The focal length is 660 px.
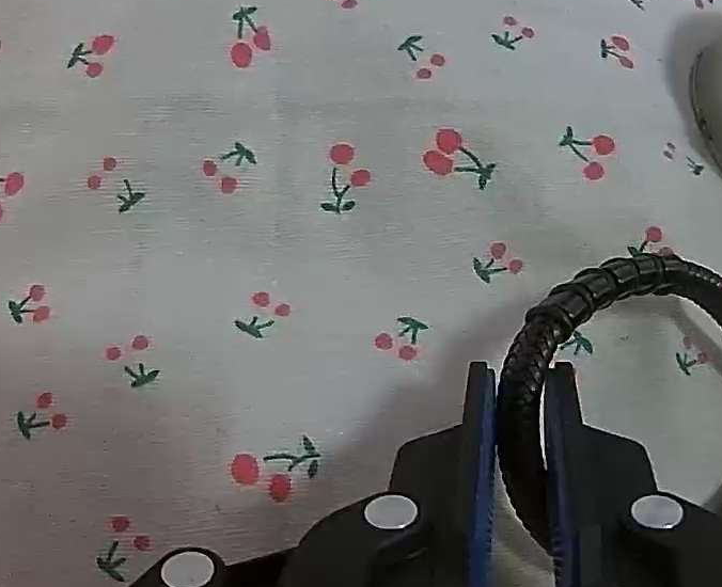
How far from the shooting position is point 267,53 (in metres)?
0.17

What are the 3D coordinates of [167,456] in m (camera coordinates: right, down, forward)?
(-0.042, 0.034, 0.132)

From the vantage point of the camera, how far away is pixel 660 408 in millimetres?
148

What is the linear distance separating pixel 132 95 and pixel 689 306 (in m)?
0.15

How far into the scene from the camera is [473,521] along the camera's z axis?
83 mm

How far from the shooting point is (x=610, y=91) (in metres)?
0.17

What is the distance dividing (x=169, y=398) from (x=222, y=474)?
2.0 cm

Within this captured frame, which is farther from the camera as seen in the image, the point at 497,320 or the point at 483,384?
the point at 497,320

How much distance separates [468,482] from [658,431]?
0.08 metres

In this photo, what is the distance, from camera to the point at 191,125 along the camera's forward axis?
15.8cm

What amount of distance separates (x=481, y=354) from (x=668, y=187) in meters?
0.07

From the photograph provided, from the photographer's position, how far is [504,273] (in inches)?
6.15

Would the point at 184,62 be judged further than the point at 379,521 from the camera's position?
Yes

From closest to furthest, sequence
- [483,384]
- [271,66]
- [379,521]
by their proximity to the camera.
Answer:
[379,521], [483,384], [271,66]

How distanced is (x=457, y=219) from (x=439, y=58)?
0.155ft

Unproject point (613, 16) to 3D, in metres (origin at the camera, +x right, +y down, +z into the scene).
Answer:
(0.079, -0.090, 0.187)

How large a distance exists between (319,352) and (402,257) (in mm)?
30

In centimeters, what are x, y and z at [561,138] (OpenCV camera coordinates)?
(5.3, -4.2, 16.8)

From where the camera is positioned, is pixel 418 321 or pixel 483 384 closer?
pixel 483 384

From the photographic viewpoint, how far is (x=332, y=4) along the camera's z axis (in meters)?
0.17

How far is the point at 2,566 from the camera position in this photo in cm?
11.5

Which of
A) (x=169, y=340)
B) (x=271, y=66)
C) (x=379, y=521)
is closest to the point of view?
(x=379, y=521)

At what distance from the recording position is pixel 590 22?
18.3cm
